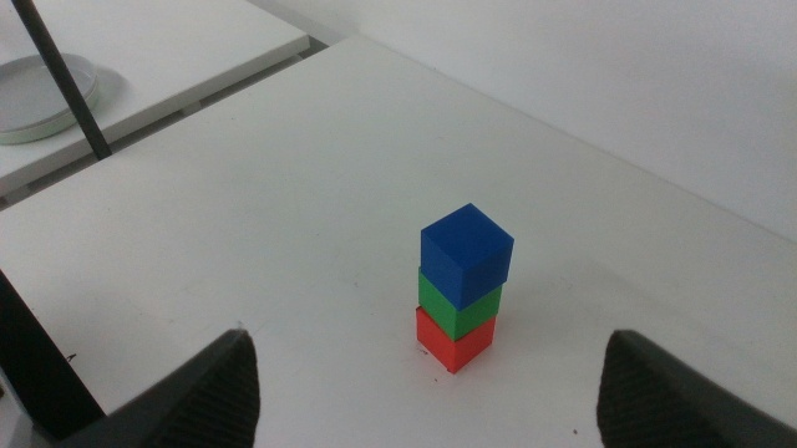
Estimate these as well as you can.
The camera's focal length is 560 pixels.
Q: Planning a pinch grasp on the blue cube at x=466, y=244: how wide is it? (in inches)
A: 2.8 inches
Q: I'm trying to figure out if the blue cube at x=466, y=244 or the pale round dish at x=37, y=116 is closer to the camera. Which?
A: the blue cube
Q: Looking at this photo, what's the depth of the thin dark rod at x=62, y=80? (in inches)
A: 25.5 inches
